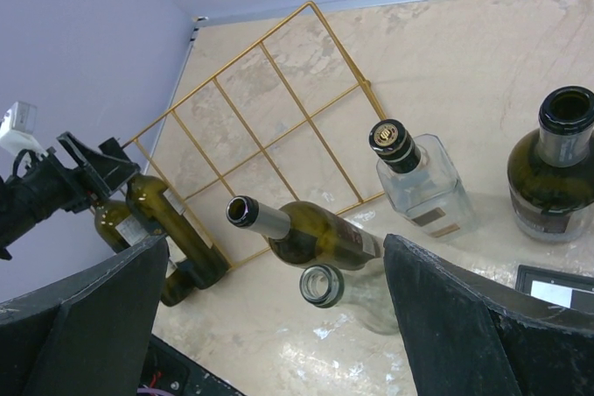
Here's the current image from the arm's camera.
The range from the camera to the wine bottle at 311,236 is 15.7 inches.
Along the gripper's pointing direction, the black cap at 391,142 lies ahead of the fingertips by 5.8 inches.
To center on the wine bottle at 311,236, the arm must translate right.
The side offset from the fingertips to the black cap at 391,142 works out to 3.5 inches to the right.
